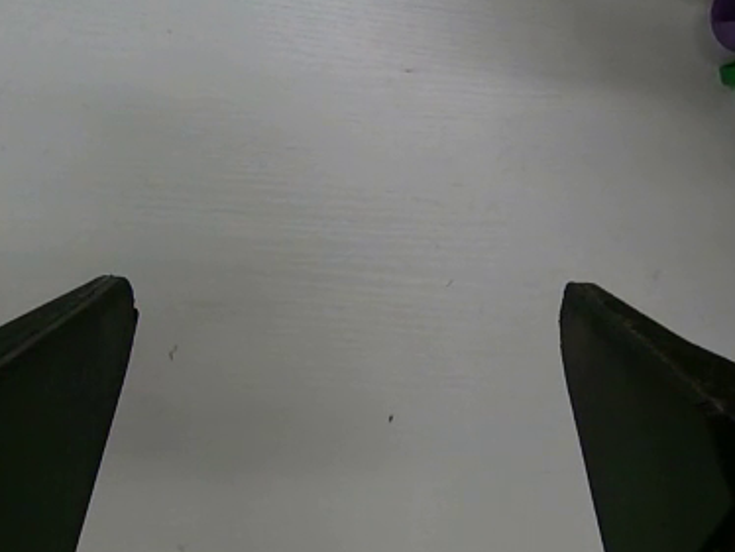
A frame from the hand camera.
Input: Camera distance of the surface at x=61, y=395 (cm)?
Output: 12.0 cm
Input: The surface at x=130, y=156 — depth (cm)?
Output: 34.4 cm
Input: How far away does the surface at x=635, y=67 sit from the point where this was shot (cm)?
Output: 37.7 cm
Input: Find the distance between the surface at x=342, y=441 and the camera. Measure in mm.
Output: 403 mm
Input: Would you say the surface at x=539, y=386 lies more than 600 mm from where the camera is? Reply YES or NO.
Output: NO
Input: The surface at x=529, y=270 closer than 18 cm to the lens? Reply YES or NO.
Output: NO
